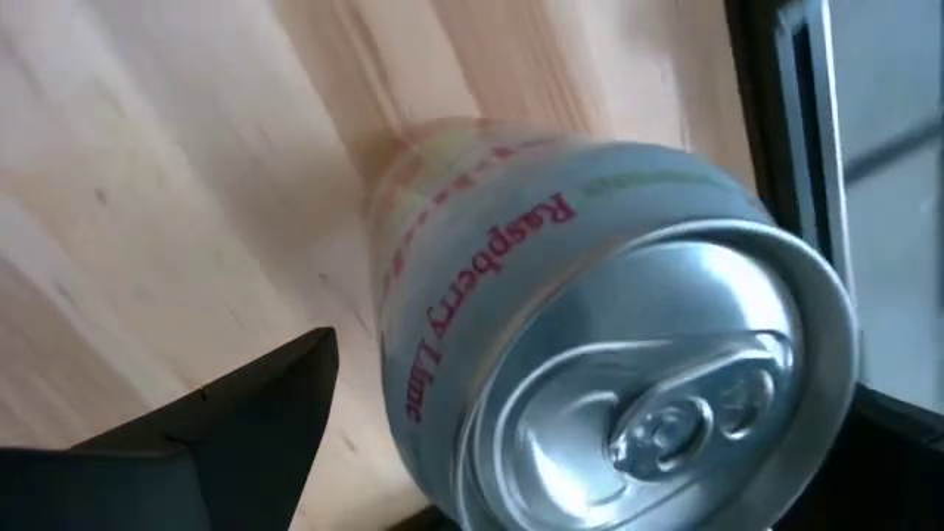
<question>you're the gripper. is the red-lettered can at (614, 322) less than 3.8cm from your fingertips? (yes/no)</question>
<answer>no</answer>
